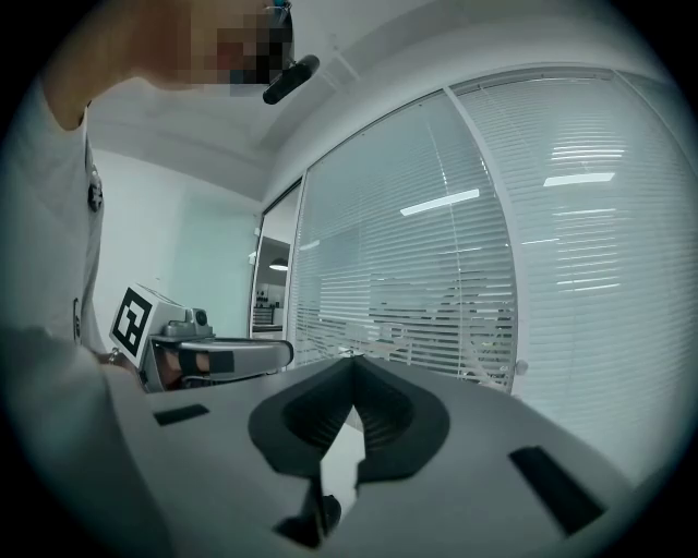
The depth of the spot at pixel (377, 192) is 677 mm.
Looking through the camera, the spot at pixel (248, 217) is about 1706 mm away.
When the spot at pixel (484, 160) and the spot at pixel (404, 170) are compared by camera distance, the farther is the spot at pixel (404, 170).
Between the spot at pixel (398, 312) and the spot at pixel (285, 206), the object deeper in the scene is the spot at pixel (285, 206).
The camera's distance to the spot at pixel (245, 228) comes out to 1683 mm.
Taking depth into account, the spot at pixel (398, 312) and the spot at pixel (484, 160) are 597 mm apart.
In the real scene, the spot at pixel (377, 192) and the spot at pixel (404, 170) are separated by 145 mm, point to point.
